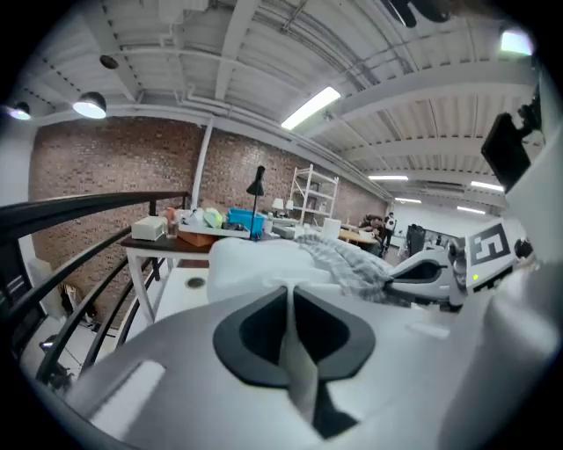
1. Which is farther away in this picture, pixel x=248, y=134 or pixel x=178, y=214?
Pixel x=248, y=134, by depth.
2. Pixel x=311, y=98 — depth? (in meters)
Roughly 1.27 m from the viewpoint.
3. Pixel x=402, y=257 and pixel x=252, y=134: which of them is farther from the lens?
It's pixel x=402, y=257.
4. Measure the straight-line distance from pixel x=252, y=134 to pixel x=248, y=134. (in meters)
I get 0.10 m.
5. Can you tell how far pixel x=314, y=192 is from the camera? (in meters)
Somewhere near 2.97 m.
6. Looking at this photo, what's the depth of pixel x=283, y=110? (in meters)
Approximately 2.27 m.
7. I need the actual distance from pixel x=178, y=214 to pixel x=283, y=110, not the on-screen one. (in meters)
2.79 m or so.
